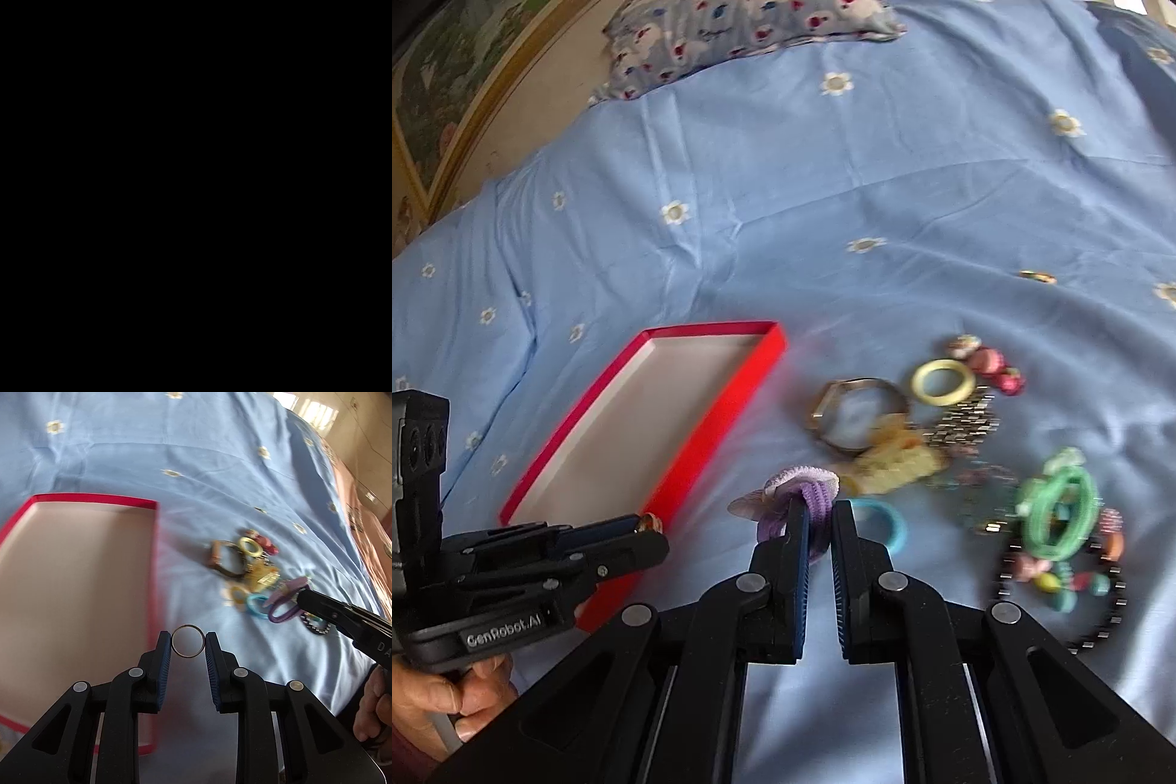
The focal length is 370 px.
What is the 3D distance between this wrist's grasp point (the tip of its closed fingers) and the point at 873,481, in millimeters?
66

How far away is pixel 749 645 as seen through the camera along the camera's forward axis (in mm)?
62

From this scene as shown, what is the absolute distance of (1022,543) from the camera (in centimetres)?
12.7

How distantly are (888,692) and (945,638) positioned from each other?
9.0 centimetres

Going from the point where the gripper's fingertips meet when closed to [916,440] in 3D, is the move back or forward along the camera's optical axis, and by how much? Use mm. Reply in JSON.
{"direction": "forward", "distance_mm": 45}

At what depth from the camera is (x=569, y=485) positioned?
0.32 m

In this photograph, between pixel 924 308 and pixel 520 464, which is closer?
pixel 924 308

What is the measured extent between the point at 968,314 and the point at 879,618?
0.24 metres

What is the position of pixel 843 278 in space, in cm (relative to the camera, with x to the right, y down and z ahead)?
(6.0, -11.6, 36.3)

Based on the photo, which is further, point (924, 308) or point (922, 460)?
point (924, 308)

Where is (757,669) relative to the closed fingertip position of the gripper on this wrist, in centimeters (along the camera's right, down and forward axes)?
(-2.7, 7.9, 0.6)

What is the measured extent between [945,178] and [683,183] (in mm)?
401

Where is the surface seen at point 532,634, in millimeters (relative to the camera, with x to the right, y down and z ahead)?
(-91, 81, 86)

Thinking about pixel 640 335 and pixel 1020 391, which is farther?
pixel 640 335

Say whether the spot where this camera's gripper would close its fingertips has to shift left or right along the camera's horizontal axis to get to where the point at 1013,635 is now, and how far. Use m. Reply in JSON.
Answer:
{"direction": "right", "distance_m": 0.032}

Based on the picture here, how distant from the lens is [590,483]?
309 millimetres

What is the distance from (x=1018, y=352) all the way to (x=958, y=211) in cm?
24.8

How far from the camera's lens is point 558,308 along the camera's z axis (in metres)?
0.72

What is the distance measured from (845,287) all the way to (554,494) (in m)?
0.36

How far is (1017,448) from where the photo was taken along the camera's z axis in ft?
0.55

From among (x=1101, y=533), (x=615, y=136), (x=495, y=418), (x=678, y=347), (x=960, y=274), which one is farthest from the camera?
(x=495, y=418)

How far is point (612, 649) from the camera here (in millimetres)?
53

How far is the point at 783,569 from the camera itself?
8.2 centimetres

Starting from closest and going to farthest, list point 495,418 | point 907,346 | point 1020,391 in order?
point 1020,391 → point 907,346 → point 495,418

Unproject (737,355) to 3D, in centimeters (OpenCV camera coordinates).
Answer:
(-4.4, -3.4, 35.2)

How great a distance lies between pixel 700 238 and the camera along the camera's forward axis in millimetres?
542

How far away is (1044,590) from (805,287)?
0.34 m
